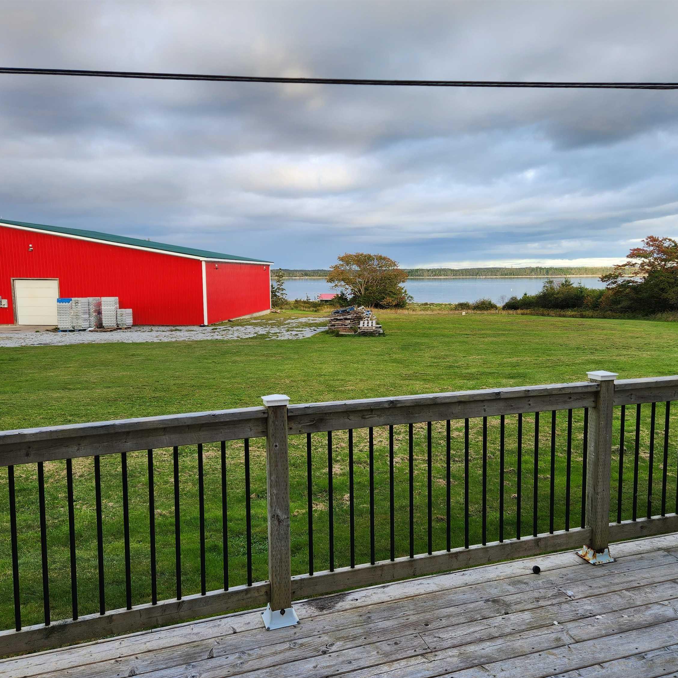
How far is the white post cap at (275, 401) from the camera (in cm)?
265.5
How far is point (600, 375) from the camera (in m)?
3.44
